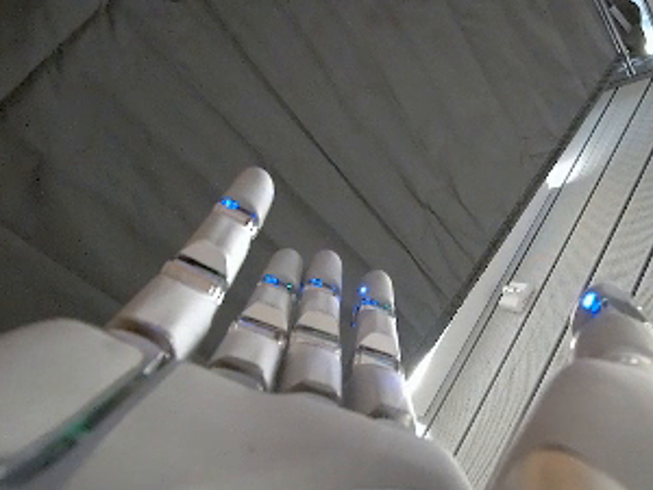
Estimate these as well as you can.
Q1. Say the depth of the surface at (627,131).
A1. About 213.3 centimeters.

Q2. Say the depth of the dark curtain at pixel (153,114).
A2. About 73.8 centimeters.

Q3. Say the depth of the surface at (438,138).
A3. About 97.8 centimeters.

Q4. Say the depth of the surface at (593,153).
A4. About 222.3 centimeters.

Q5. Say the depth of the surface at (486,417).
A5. About 174.6 centimeters.

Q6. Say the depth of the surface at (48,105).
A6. About 68.0 centimeters.

